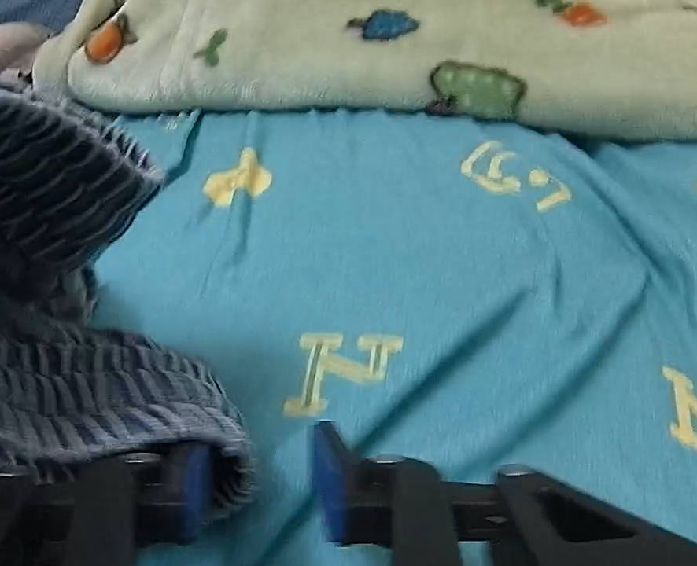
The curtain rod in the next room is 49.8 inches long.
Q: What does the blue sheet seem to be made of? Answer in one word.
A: Fabric
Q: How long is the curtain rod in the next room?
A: 49.8 inches
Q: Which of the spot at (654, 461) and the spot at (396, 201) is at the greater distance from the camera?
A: spot at (396, 201)
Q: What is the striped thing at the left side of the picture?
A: A dark blue striped cloth item
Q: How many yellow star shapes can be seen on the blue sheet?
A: There is one yellow star shape.
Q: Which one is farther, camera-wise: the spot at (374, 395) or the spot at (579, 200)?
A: spot at (579, 200)
